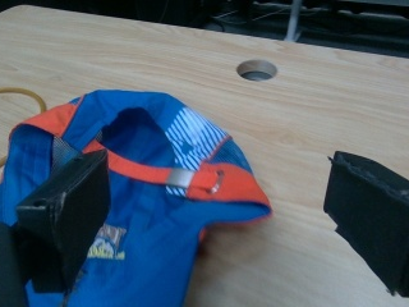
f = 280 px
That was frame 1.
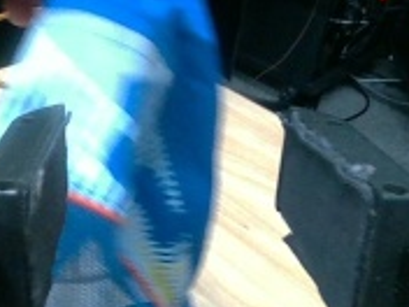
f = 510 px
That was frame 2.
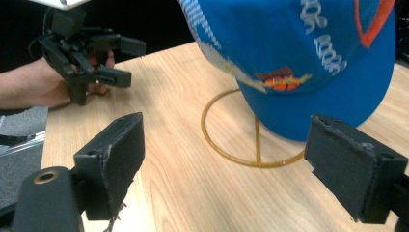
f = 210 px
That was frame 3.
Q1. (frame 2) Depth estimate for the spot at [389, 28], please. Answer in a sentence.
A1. I'd say 210.7 cm.

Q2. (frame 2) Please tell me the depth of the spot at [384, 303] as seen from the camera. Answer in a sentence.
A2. I'd estimate 7.6 cm.

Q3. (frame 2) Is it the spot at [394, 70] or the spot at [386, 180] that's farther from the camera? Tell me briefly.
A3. The spot at [394, 70], I'd say.

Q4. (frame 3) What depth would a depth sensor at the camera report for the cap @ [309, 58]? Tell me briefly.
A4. 15.9 cm or so.

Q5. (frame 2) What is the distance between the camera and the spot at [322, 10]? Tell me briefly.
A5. Around 157.4 cm.

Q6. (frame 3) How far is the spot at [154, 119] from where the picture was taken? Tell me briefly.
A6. About 32.1 cm from the camera.

